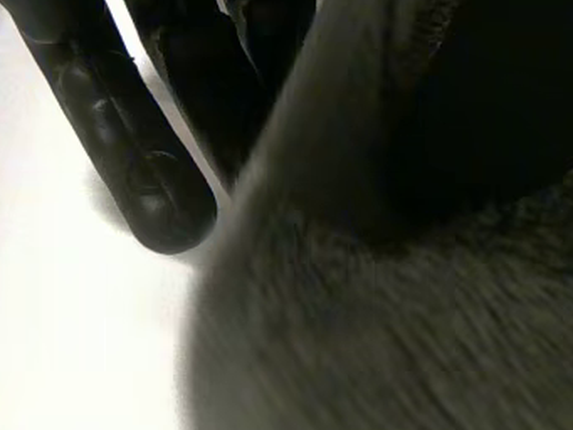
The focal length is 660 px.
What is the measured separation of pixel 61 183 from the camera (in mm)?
448

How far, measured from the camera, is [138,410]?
33.5 centimetres

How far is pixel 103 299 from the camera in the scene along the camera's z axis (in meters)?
0.39

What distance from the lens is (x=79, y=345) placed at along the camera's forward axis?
1.277 feet

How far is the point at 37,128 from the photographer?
489mm

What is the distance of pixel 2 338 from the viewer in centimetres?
45.0

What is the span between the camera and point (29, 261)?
0.45 metres

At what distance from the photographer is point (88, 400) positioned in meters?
0.37

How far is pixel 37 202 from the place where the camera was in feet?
1.52
